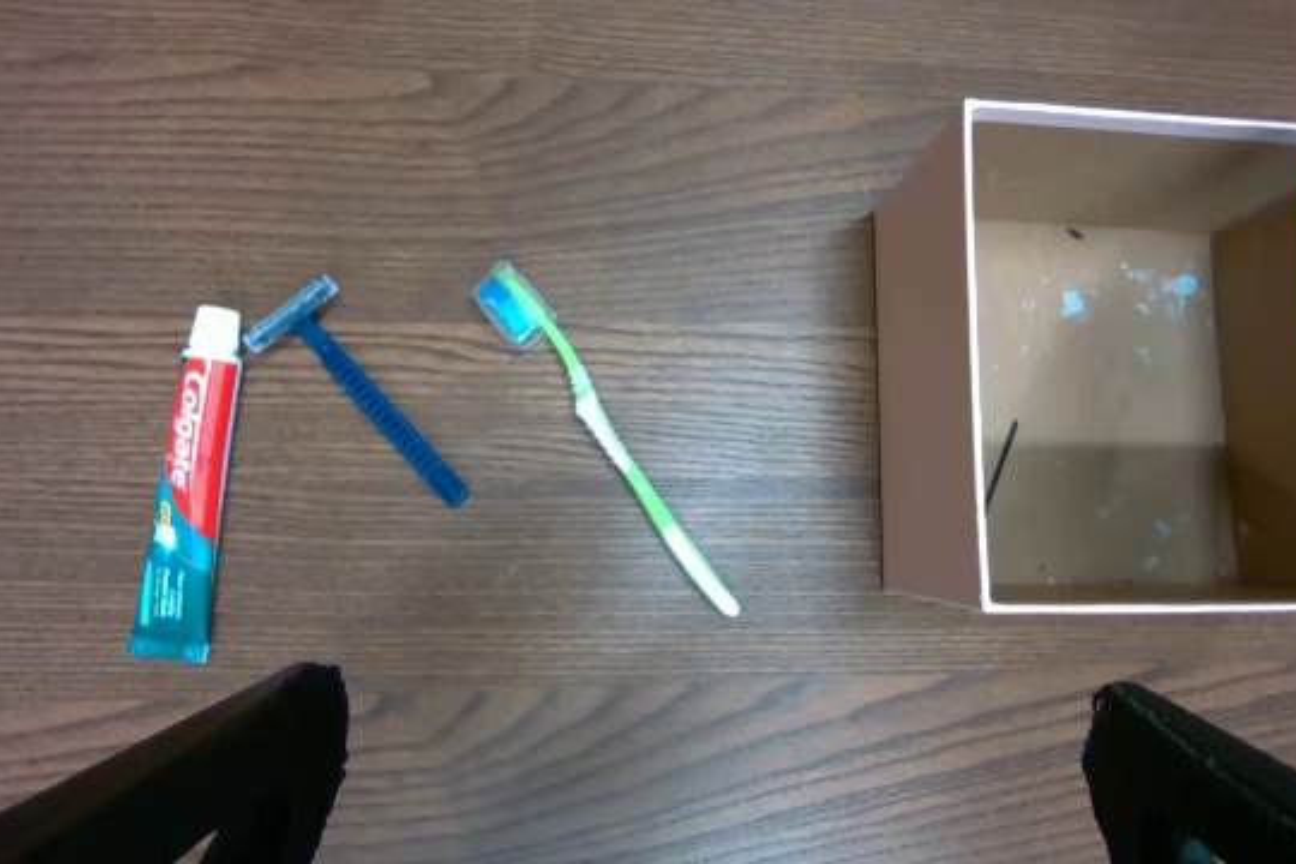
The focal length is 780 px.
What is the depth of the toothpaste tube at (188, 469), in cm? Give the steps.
True span ≈ 14.4 cm
Edge pixels: (167, 657), (208, 307)
Span in pixels = √((208 - 167)² + (657 - 307)²) = 352 px
Depth = focal length × true span / span in pixels = 780 × 14.4 / 352 = 31.9 cm
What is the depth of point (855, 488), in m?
0.37
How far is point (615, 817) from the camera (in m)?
0.33
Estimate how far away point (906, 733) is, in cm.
35.4
